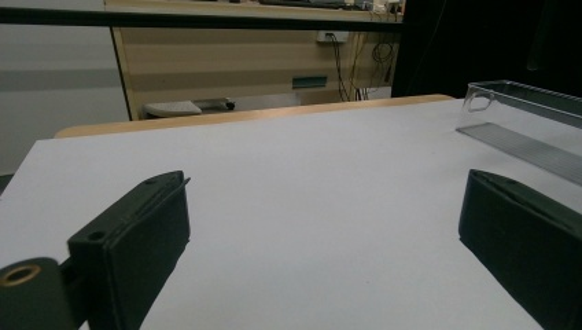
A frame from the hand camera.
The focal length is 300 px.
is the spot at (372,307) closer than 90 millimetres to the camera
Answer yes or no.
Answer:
no
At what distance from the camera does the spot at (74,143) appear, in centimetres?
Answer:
35.5 centimetres
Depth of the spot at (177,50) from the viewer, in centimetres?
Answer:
130.6 centimetres
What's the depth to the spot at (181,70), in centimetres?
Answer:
135.8 centimetres
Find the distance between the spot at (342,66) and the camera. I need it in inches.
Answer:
66.5 inches
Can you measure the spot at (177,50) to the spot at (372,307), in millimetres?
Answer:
1383 millimetres
